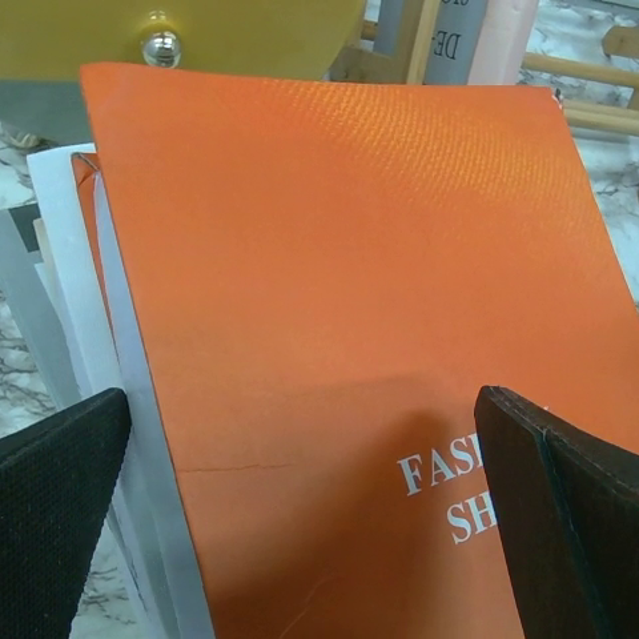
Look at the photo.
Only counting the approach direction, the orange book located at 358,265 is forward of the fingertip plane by 31 mm.
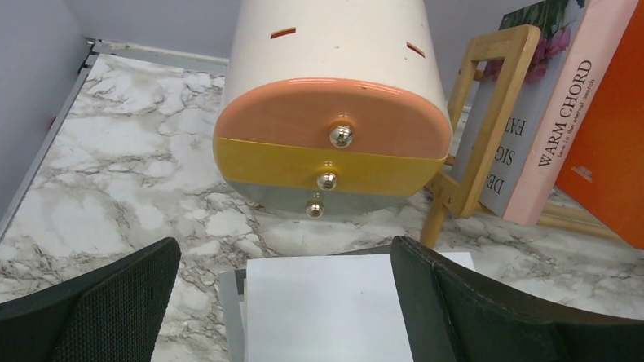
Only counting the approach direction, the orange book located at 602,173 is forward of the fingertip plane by 153 mm.
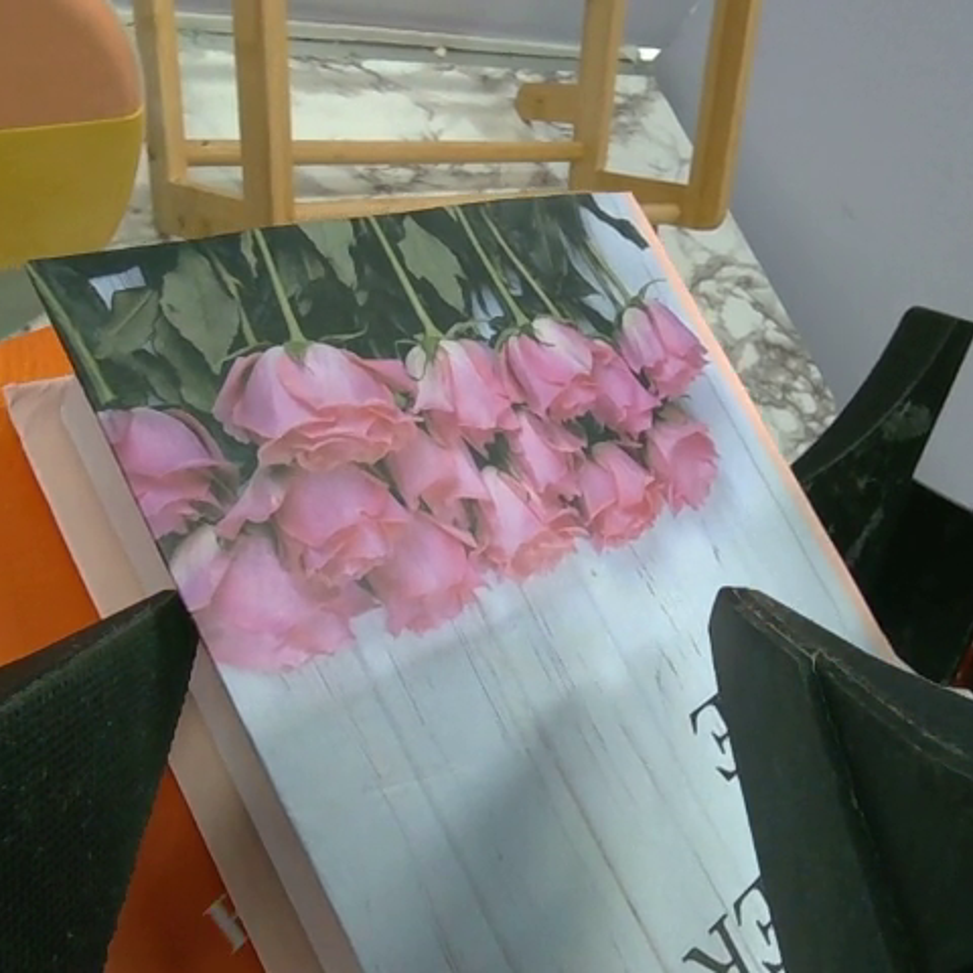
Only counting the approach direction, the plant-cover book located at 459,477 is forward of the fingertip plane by 27 mm.
